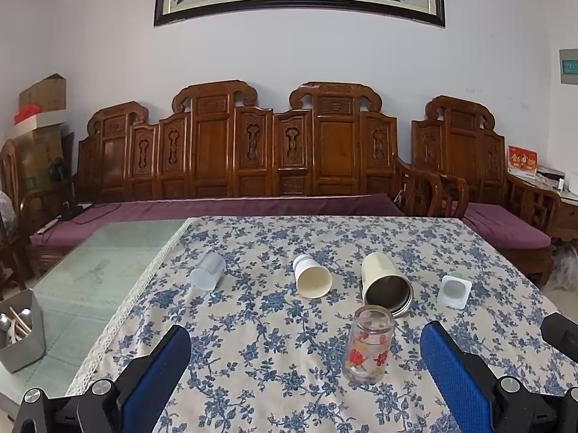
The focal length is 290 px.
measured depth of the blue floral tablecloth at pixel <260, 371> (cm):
38.9
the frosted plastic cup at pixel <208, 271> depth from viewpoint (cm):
55.9
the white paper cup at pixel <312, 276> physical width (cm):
7.0
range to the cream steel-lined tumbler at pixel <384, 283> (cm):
50.9
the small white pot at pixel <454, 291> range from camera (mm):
516
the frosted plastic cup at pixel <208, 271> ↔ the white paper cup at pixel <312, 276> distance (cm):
21.3
